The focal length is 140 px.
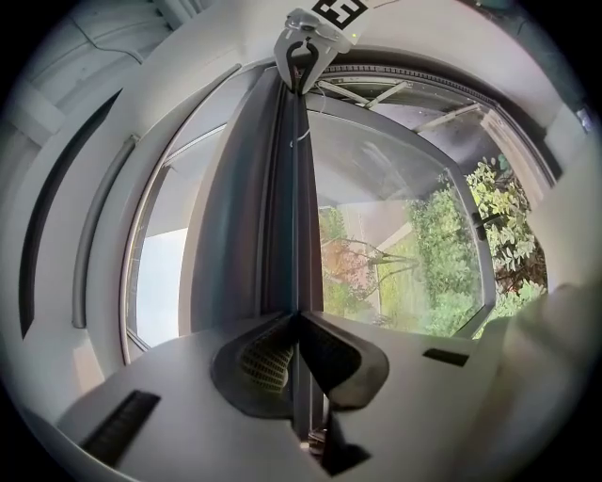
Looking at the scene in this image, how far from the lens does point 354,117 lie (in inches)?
13.31

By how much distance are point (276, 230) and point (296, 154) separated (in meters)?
0.09

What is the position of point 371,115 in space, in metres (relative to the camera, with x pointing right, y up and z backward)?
(0.215, 0.381, -0.326)

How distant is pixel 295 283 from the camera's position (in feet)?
0.37

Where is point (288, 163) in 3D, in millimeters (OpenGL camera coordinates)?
(-13, 81, -140)

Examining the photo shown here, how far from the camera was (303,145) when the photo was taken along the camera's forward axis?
0.486 ft

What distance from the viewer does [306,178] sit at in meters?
0.14

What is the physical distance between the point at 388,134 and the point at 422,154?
0.708 ft

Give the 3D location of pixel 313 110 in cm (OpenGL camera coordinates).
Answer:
(3.8, 37.4, -32.8)

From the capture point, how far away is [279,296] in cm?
11.0

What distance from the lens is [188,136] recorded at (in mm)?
381

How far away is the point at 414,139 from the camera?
0.38 metres

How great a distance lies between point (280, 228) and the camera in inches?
4.89

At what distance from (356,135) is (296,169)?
0.43 metres

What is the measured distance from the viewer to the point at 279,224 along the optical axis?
125 mm

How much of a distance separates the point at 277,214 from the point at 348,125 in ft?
1.48
